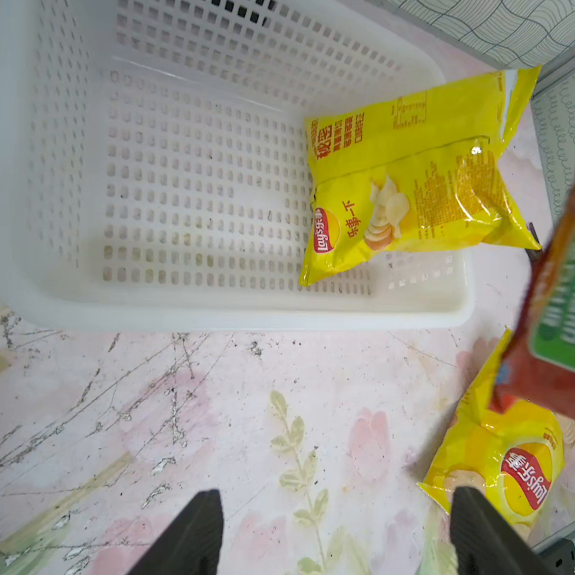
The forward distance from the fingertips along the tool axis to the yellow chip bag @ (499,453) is 22.2 cm.
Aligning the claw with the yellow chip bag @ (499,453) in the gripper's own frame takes 17.2 cm to the right and 22.4 cm down.
